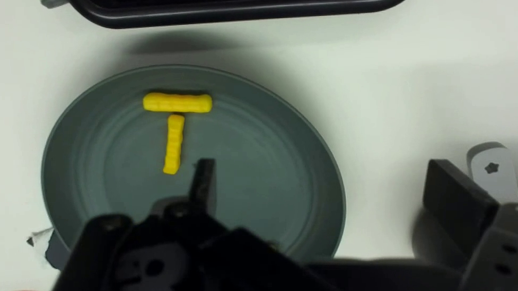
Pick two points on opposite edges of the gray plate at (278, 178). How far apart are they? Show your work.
True span ≈ 22.9 cm
Edges: (45, 151), (337, 168)
Apparent span = √((337 − 45)² + (168 − 151)²) = 292 px
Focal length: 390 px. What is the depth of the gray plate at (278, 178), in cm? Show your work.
Depth = focal length × true span / apparent span = 390 × 22.9 / 292 = 30.6 cm
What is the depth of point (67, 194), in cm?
33.7
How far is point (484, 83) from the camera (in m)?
0.29
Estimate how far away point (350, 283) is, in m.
0.09
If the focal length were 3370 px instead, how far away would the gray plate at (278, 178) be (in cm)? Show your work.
Depth = focal length × true span / apparent span = 3370 × 22.9 / 292 = 264.3 cm
